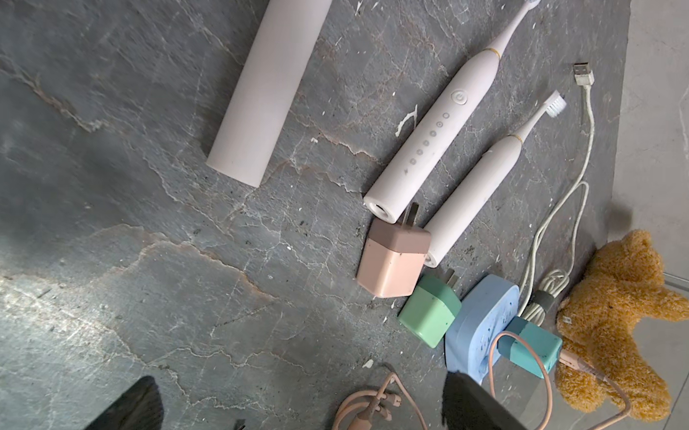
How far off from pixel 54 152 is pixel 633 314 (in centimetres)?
79.5

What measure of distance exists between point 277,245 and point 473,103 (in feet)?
0.52

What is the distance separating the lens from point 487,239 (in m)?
0.37

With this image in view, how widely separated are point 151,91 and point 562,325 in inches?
29.57

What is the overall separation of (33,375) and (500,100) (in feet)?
1.16

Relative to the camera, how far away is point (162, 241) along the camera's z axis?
0.454 feet

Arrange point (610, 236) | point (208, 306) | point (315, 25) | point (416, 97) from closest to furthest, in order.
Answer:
point (315, 25) < point (208, 306) < point (416, 97) < point (610, 236)

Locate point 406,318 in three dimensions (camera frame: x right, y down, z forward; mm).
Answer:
(50, 81, 283)

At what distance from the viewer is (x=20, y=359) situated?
0.11 metres

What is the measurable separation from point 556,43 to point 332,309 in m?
0.32

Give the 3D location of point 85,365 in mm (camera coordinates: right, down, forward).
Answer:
(-113, 62, 130)

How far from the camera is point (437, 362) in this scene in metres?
0.38

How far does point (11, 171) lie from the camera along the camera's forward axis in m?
0.10

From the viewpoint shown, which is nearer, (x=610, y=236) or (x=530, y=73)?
(x=530, y=73)

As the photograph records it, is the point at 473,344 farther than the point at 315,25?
Yes

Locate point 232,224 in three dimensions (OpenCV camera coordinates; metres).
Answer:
(-0.057, 0.004, 0.160)

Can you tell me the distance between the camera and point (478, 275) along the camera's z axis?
1.243 ft

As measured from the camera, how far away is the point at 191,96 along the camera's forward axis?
0.13m

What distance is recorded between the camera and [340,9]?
168 millimetres

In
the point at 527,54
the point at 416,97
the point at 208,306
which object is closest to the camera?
the point at 208,306

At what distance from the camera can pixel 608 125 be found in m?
0.54

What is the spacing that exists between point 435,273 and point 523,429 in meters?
0.24
